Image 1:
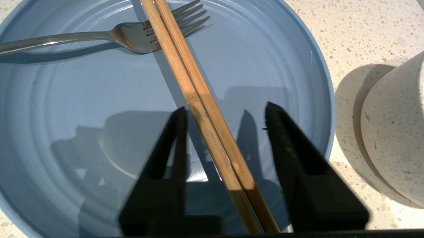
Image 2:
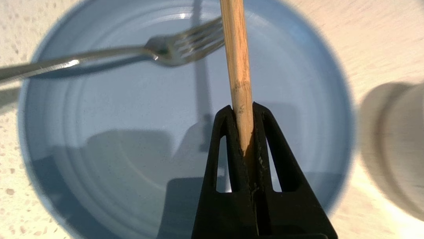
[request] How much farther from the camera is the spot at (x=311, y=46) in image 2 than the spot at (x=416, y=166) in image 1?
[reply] 7.2 centimetres
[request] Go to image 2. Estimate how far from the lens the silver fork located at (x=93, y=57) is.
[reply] 17.8 centimetres
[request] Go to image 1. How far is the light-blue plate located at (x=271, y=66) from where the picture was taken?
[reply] 17.0 centimetres
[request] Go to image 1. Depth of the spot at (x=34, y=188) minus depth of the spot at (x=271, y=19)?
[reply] -4.8 centimetres
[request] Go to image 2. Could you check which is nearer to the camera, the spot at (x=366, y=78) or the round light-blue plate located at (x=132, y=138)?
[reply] the round light-blue plate located at (x=132, y=138)
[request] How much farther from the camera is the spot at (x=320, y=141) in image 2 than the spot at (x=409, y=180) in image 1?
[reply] 3.9 centimetres
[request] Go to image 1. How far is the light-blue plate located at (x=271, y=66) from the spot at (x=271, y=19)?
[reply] 3.7 centimetres
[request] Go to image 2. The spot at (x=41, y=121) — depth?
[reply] 15.8 centimetres
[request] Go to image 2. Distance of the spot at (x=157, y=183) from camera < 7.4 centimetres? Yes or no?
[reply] no
